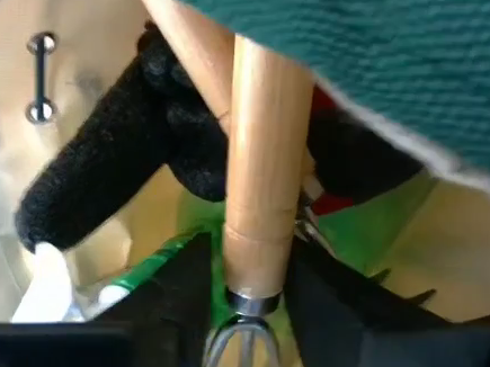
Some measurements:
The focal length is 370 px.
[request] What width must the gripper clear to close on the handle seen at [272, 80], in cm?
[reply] 1.7
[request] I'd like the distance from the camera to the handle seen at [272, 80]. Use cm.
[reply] 7.4
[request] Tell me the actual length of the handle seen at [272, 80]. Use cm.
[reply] 5.8
